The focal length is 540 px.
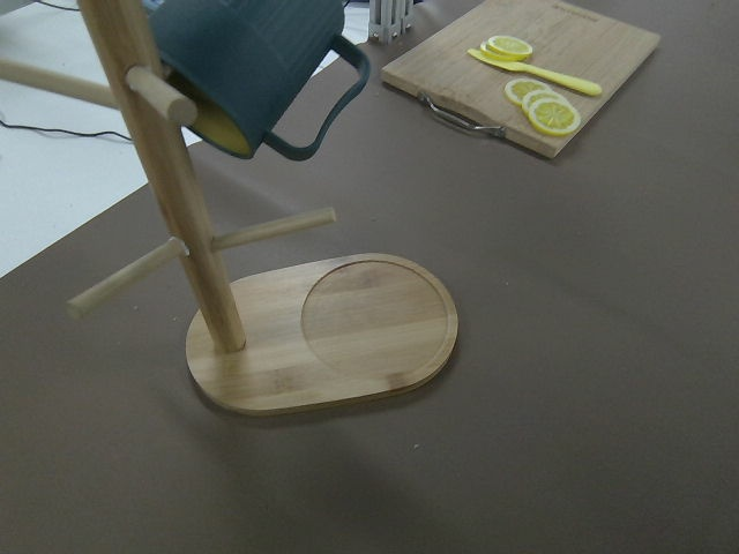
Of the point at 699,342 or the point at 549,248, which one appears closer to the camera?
the point at 699,342

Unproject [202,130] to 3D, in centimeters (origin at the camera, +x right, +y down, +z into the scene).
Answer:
(-8.9, -7.9, 28.6)

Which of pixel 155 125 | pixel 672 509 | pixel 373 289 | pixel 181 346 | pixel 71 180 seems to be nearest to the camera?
pixel 155 125

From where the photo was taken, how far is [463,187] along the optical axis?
1.821 ft

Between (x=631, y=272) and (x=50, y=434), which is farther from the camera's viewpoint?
(x=631, y=272)

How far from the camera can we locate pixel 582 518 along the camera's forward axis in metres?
0.35

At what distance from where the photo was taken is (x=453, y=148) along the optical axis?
0.59m

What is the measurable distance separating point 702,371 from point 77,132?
804 millimetres

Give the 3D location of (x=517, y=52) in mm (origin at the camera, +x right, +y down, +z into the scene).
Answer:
(185, -286, 672)

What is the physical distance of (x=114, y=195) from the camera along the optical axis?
2.202ft

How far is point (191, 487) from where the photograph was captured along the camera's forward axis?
0.36 metres

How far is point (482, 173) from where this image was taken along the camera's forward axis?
0.57 metres

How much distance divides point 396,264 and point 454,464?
0.18 m

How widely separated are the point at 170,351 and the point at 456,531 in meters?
0.25

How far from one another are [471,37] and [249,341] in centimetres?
52.2

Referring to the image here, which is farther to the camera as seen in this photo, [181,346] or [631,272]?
[631,272]

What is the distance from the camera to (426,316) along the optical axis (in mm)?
444

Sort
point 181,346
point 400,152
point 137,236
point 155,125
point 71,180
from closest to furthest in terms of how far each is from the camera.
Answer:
point 155,125 < point 181,346 < point 137,236 < point 400,152 < point 71,180

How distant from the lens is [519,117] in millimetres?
603

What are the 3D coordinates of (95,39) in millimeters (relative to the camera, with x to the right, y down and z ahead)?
(-118, -104, 230)

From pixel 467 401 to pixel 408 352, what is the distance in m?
0.06

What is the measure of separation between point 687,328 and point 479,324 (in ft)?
0.58

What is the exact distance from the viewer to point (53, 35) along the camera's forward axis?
0.93 m
